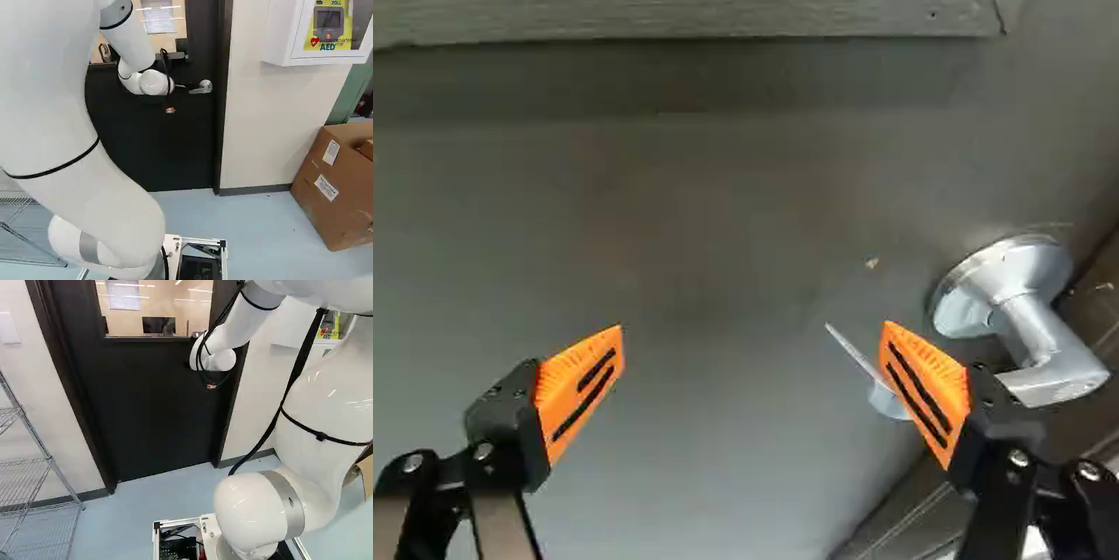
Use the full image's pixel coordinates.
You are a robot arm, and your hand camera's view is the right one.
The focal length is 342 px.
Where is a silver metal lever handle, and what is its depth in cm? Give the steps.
Pixel: (1056, 372)
Endpoints: (986, 246), (1040, 405)
Size in the image = sqrt((1040 - 986)^2 + (405 - 246)^2) = 168 px
Real size: about 8.6 cm
Depth = focal length * real size / size in the image = 342 * 8.6 / 168 = 17.5 cm
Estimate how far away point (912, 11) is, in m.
0.110
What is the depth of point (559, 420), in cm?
13.1
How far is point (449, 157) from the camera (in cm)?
13.0
